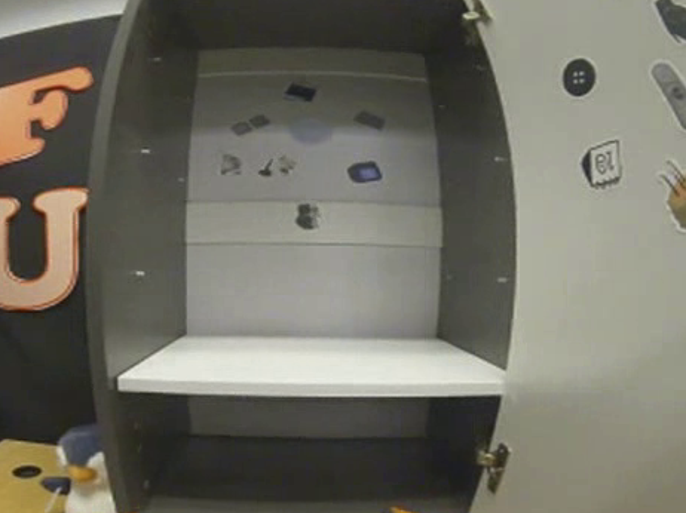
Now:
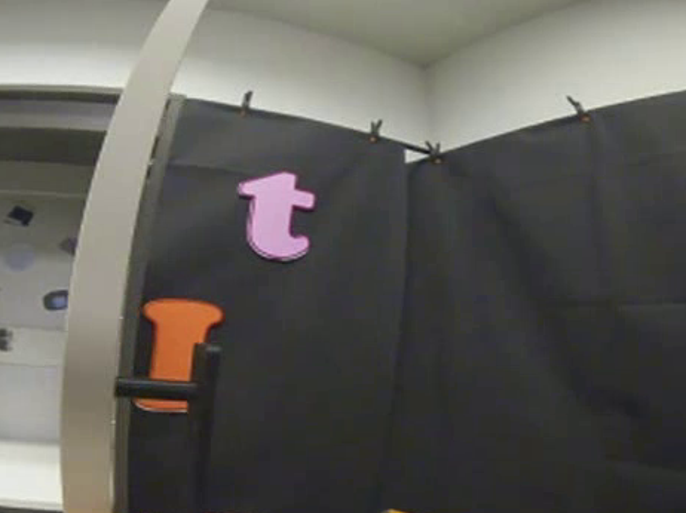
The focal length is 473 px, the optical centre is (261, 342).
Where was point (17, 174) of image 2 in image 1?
[281, 57]
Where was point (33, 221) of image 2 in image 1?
[317, 97]
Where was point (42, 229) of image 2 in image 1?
[329, 103]
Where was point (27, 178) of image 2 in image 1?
[296, 60]
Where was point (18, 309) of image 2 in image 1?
[320, 183]
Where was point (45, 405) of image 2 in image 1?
[365, 284]
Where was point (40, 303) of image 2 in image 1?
[346, 175]
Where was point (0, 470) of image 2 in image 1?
[341, 359]
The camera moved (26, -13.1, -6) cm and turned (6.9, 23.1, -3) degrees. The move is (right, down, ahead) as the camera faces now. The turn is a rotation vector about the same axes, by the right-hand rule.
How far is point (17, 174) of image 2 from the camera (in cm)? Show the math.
Same point in image 1: (281, 57)
Lens distortion: too large to triangulate
Depth by eye ≈ 79.2 cm
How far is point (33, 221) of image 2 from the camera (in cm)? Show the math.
Same point in image 1: (317, 97)
Lens distortion: too large to triangulate
Depth by eye ≈ 81.1 cm
